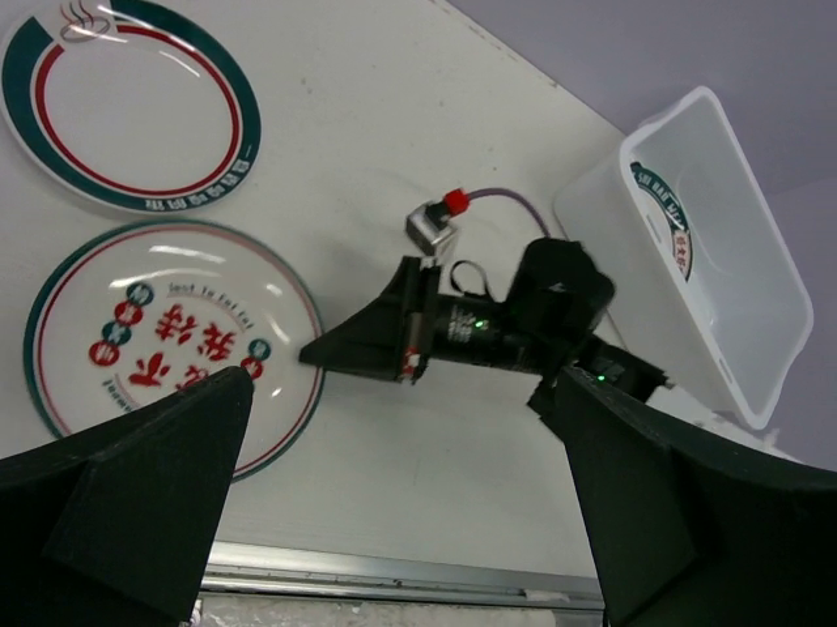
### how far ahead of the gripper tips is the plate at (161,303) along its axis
0.198 meters.

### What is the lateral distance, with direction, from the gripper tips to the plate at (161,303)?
0.212 meters to the left.

